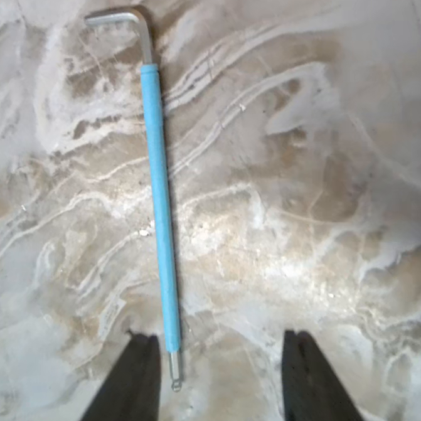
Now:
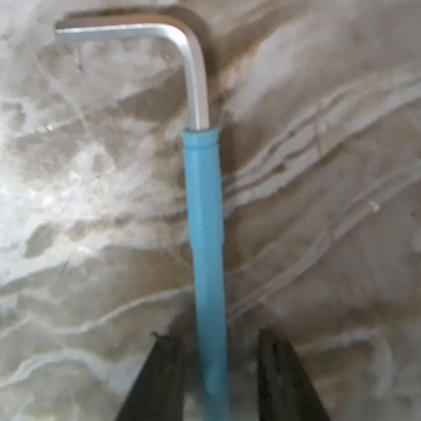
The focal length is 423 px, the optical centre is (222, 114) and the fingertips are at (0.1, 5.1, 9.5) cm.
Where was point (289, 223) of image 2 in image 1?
[198, 118]
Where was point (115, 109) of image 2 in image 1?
[113, 59]
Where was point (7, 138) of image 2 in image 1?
[66, 76]
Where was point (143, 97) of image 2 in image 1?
[125, 52]
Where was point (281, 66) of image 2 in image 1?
[189, 32]
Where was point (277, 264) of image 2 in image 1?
[193, 142]
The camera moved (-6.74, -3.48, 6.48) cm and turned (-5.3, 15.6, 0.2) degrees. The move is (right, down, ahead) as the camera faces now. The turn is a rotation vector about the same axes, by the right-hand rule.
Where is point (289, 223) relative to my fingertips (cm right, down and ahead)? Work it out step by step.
In image 1: (198, 118)
Lens distortion: small
Corrected for the turn = (198, 118) rotated by (5.3, -15.6, -0.2) degrees = (77, 78)
Parallax in x = 77 - 289 = -212 px
Pixels from centre = 77 - 222 = -145 px
Depth = (focal length * move right - pixels from centre * move ahead) / parallax = (423 * (-6.74) - (-145) * 6.48) / (-212) = (-2851.02 - (-939.6)) / (-212) = -1911.42 / (-212) = 9.0 cm
Right of the camera = (x - centre x) * depth / focal length = (289 - 222) * 9.0 / 423 = 1.4 cm
Down from the camera = (y - centre y) * depth / focal length = (223 - 114) * 9.0 / 423 = 2.3 cm
From the fingertips = (right, down, depth) - fingertips = (1.4, 2.3, 9.0) - (0.1, 5.1, 9.5) = (1.3, -2.8, -0.5) cm
Between the fingers? no
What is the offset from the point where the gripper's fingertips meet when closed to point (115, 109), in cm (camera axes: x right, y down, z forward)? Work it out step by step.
In image 1: (113, 59)
Lens distortion: small
Corrected for the turn = (113, 59) rotated by (5.3, -15.6, -0.2) degrees = (-26, 10)
Parallax in x = -26 - 115 = -141 px
Pixels from centre = -26 - 222 = -248 px
Depth = (focal length * move right - pixels from centre * move ahead) / parallax = (423 * (-6.74) - (-248) * 6.48) / (-141) = (-2851.02 - (-1607.04)) / (-141) = -1243.98 / (-141) = 8.8 cm
Right of the camera = (x - centre x) * depth / focal length = (115 - 222) * 8.8 / 423 = -2.2 cm
Down from the camera = (y - centre y) * depth / focal length = (109 - 114) * 8.8 / 423 = -0.1 cm
From the fingertips = (right, down, depth) - fingertips = (-2.2, -0.1, 8.8) - (0.1, 5.1, 9.5) = (-2.3, -5.2, -0.7) cm
Between the fingers? no
